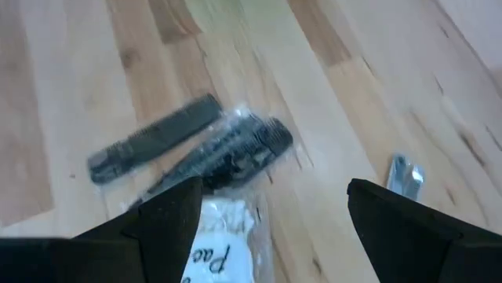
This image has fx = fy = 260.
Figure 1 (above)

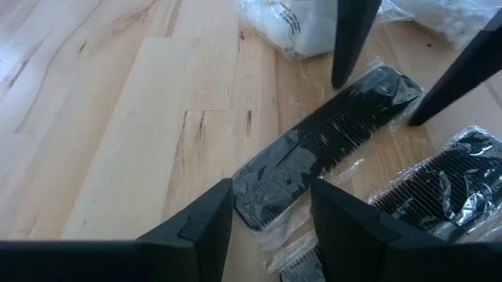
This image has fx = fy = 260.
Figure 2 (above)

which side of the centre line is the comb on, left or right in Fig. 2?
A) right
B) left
A
